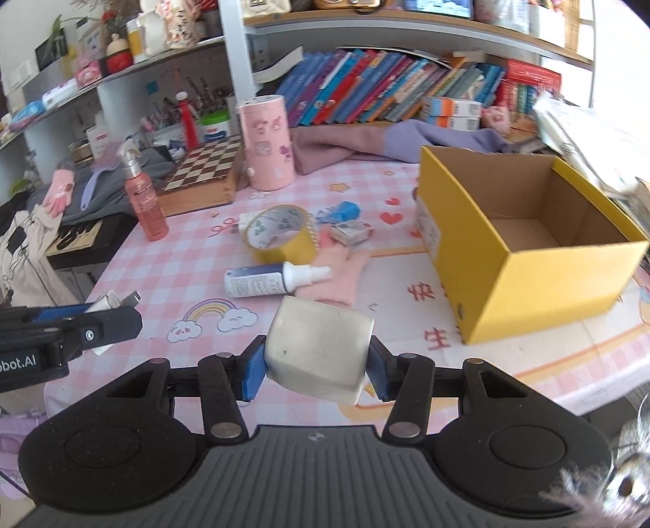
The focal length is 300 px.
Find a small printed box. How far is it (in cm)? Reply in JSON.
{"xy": [351, 232], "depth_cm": 37.7}
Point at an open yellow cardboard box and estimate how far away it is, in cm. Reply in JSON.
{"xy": [524, 280], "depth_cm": 20.5}
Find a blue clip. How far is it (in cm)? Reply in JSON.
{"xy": [343, 211], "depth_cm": 41.6}
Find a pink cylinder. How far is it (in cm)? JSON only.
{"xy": [267, 142], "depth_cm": 47.4}
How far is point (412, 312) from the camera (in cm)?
30.6
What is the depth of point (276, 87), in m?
0.64
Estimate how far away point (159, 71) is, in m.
0.74
